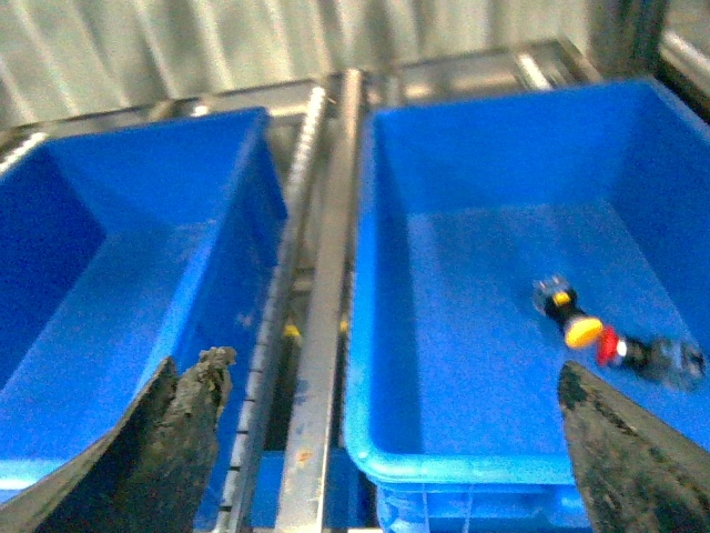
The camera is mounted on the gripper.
> Which sideways move, left or right, gets the gripper away from the yellow button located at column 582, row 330?
Left.
> Should the robot move its gripper left or right to get away from the blue box located at column 437, row 439?
Left.
> With respect to the image's vertical axis, is the yellow button displaced down or up from the blue box located at column 437, row 439?
Up.
